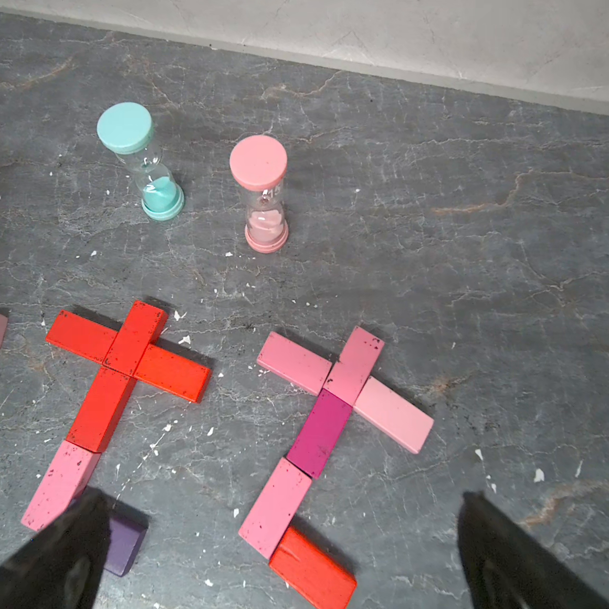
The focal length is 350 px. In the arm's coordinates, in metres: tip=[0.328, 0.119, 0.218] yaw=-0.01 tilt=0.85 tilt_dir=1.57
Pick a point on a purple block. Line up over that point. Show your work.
Purple block: pixel (312, 449)
Spot straight below the gripper: (292, 478)
Gap right in the picture ≈ 0.015 m
Gap up in the picture ≈ 0.020 m
Picture right, in the arm's axes = (cos(yaw), sin(yaw)) = (cos(-0.01), sin(-0.01)) = (1.000, -0.010)
Picture up, in the arm's axes = (-sin(yaw), cos(yaw)) = (0.010, 1.000)
Move = gap right × picture right + gap up × picture up = 0.015 × (1.000, -0.010) + 0.020 × (0.010, 1.000) = (0.015, 0.020) m
New position = tip + move = (0.328, 0.119) + (0.015, 0.020) = (0.343, 0.139) m
Distance to move = √(0.015² + 0.020²) = 0.025 m
Lined up before moving (within 0.02 m)? 0.025 ≥ 0.02, so no
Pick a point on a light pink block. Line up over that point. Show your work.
Light pink block: pixel (389, 412)
Spot straight below the gripper: (292, 478)
Gap right in the picture ≈ 0.078 m
Gap up in the picture ≈ 0.047 m
Picture right, in the arm's axes = (cos(yaw), sin(yaw)) = (cos(-0.01), sin(-0.01)) = (1.000, -0.010)
Picture up, in the arm's axes = (-sin(yaw), cos(yaw)) = (0.010, 1.000)
Move = gap right × picture right + gap up × picture up = 0.078 × (1.000, -0.010) + 0.047 × (0.010, 1.000) = (0.078, 0.046) m
New position = tip + move = (0.328, 0.119) + (0.078, 0.046) = (0.406, 0.165) m
Distance to move = √(0.078² + 0.046²) = 0.091 m
Lined up before moving (within 0.02 m)? 0.091 ≥ 0.02, so no
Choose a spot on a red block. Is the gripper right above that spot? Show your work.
Red block: pixel (98, 416)
Spot straight below the gripper: (292, 478)
Gap right in the picture ≈ -0.159 m
Gap up in the picture ≈ 0.043 m
Picture right, in the arm's axes = (cos(yaw), sin(yaw)) = (cos(-0.01), sin(-0.01)) = (1.000, -0.010)
Picture up, in the arm's axes = (-sin(yaw), cos(yaw)) = (0.010, 1.000)
Move = gap right × picture right + gap up × picture up = -0.159 × (1.000, -0.010) + 0.043 × (0.010, 1.000) = (-0.159, 0.045) m
New position = tip + move = (0.328, 0.119) + (-0.159, 0.045) = (0.169, 0.164) m
Distance to move = √((-0.159)² + 0.045²) = 0.165 m
Lined up (within 0.02 m)? 0.165 ≥ 0.02, so no
